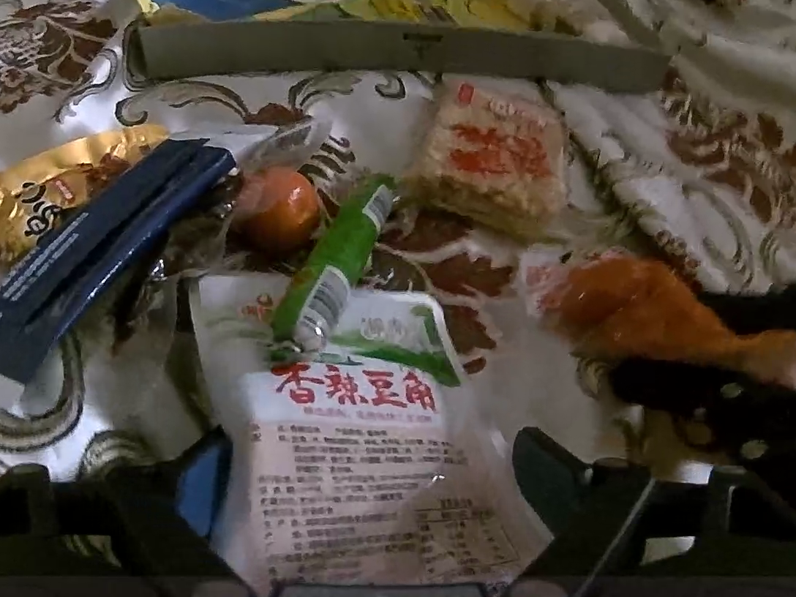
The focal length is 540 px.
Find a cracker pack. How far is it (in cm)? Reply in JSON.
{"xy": [490, 157], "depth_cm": 24.7}
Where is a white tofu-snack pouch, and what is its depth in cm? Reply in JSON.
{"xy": [366, 442], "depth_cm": 13.9}
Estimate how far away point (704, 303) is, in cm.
18.9
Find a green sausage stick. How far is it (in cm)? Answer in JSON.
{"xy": [338, 258], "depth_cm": 17.7}
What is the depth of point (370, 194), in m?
0.22
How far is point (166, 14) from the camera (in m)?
0.27
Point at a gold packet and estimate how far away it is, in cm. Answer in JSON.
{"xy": [31, 193], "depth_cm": 17.9}
